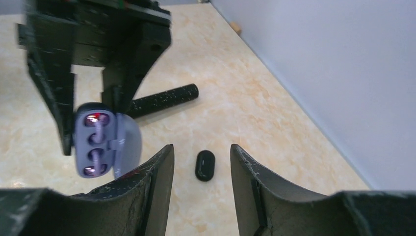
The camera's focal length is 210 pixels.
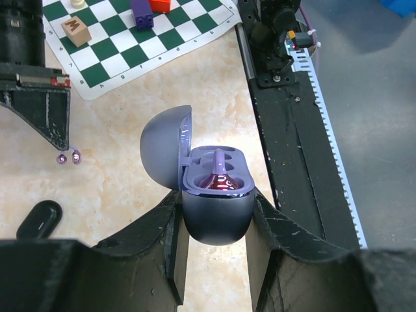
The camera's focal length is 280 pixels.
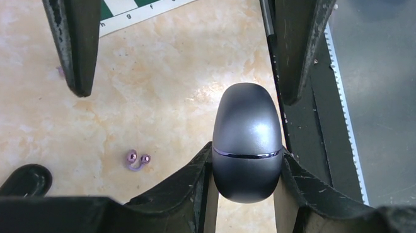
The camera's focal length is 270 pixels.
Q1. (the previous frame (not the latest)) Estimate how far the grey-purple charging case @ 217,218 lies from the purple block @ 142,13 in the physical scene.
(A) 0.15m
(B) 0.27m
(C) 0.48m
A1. C

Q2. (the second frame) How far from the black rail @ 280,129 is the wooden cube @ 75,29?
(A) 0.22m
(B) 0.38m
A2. B

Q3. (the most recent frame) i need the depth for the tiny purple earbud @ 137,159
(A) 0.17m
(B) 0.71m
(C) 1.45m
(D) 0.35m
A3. D

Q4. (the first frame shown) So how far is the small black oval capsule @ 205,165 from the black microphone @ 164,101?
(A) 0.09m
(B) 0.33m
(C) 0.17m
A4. C

